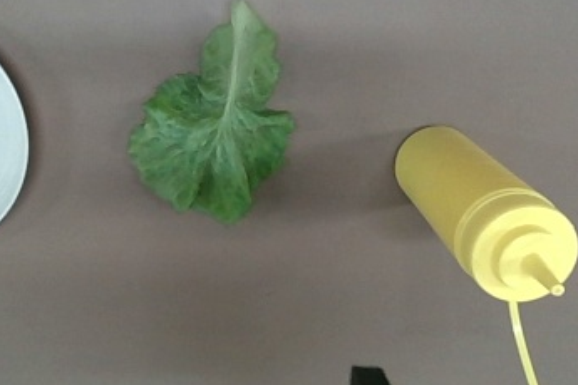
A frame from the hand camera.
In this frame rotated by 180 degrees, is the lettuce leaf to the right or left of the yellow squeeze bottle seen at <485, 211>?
Right.

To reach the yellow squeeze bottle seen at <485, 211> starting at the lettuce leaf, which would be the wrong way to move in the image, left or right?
Left.

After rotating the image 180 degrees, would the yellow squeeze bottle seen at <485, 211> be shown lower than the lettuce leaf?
No.

